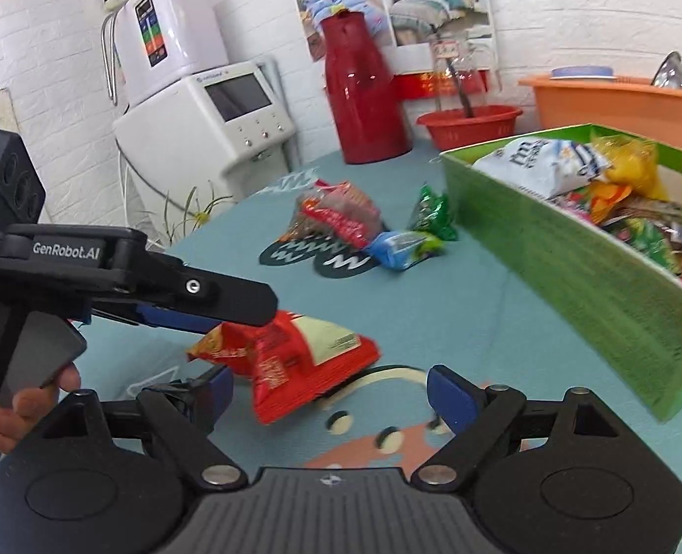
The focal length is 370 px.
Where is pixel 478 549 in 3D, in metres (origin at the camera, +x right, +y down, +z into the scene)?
(0.019, 0.038, 0.038)

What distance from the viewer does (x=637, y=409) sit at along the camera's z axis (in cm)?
12.7

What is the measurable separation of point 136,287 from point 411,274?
8.58 inches

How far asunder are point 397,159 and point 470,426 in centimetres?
61.2

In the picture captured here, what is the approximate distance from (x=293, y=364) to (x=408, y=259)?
6.04 inches

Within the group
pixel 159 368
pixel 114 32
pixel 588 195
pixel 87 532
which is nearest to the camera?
pixel 87 532

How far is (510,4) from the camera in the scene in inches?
18.41

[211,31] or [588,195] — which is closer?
[588,195]

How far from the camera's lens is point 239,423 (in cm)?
19.5

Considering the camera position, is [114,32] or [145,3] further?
[114,32]

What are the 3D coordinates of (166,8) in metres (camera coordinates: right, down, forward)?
(-0.376, -0.587, 0.572)

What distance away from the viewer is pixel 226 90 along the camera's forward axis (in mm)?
692

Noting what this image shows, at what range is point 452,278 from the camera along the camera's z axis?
0.880ft

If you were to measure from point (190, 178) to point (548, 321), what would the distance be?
2.556 ft

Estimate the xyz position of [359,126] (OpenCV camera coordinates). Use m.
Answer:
(0.035, -0.272, 0.624)

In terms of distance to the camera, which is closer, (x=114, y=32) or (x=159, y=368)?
(x=159, y=368)

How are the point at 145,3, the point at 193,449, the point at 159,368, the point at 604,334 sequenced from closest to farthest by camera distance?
1. the point at 193,449
2. the point at 604,334
3. the point at 159,368
4. the point at 145,3

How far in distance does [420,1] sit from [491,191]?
20.99 inches

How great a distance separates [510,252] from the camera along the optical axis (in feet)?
0.803

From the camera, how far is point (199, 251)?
468 mm

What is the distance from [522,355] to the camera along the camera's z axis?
0.184 meters

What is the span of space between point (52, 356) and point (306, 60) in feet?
2.611

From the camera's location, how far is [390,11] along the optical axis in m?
0.565
